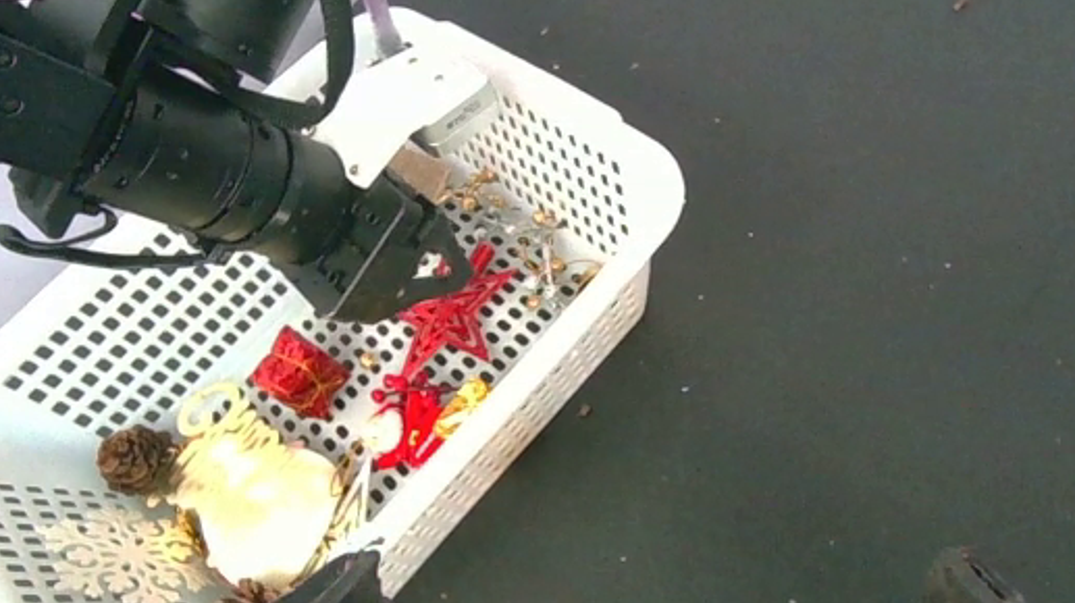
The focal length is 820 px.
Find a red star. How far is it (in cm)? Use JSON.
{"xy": [448, 319], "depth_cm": 46.4}
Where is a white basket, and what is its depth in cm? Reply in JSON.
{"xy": [107, 350], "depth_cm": 44.3}
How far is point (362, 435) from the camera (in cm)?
43.6
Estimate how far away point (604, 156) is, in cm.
39.3
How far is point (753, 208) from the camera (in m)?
0.465
